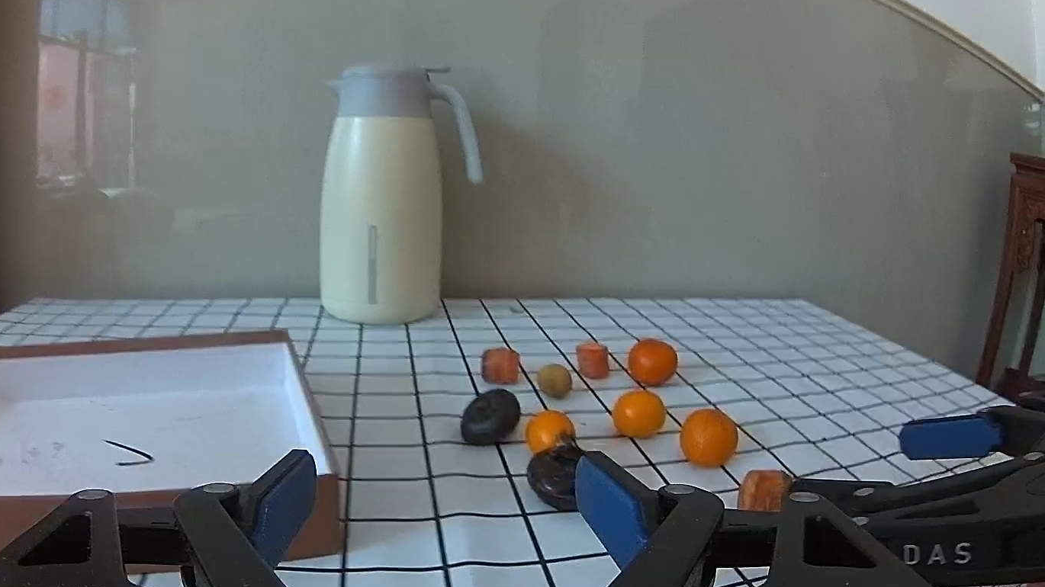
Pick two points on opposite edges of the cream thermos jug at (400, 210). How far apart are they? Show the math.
Real span ≈ 26.7 cm
Edge pixels: (395, 323), (407, 68)
Span in the image = sqrt((407 - 395)^2 + (323 - 68)^2) = 255 px
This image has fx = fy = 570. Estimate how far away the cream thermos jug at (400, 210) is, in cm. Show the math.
Depth = focal length * real span / span in the image = 570 * 26.7 / 255 = 59.7 cm
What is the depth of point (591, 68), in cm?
67.5
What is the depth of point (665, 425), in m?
0.399
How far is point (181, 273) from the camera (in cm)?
68.8
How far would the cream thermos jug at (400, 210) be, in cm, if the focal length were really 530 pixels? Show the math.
Depth = focal length * real span / span in the image = 530 * 26.7 / 255 = 55.5 cm
